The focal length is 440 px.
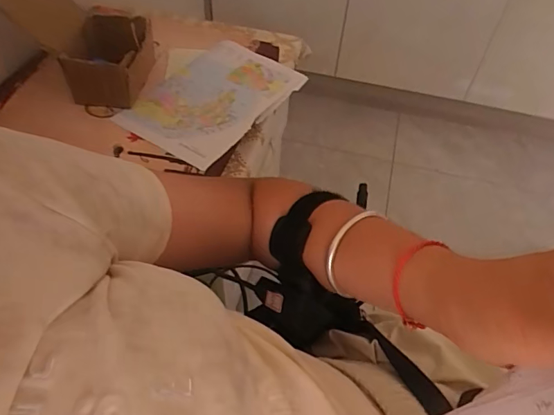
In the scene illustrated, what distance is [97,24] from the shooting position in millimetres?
646

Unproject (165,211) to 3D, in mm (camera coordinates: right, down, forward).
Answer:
(-70, 3, 275)

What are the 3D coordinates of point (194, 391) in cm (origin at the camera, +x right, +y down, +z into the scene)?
(-3.2, 7.1, 16.9)

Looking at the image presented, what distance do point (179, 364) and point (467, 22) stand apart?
4.270ft

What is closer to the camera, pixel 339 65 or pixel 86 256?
pixel 86 256

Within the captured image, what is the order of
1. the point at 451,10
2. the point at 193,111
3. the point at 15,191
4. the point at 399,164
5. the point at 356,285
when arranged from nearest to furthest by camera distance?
the point at 15,191 < the point at 356,285 < the point at 193,111 < the point at 451,10 < the point at 399,164

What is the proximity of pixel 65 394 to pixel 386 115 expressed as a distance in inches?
49.13

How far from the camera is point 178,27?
0.778 meters

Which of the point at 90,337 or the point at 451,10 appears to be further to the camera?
the point at 451,10

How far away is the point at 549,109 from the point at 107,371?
5.279 ft

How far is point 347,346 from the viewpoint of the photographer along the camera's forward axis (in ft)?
1.164

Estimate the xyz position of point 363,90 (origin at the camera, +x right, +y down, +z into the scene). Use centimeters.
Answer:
(25.0, -33.8, 127.1)

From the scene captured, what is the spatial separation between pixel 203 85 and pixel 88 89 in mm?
161

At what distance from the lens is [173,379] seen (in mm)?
168

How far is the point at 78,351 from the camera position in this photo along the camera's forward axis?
161 millimetres

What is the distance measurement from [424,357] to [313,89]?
1043 mm

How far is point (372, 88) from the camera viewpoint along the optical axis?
1.274 meters

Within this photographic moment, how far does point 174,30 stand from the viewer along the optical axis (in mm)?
789

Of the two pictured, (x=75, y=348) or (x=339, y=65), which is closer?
(x=75, y=348)

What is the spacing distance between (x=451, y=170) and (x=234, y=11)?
2.443ft

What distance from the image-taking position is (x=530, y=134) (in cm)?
123.8

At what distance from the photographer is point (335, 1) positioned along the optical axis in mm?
1032

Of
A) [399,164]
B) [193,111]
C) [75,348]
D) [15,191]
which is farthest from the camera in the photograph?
[399,164]
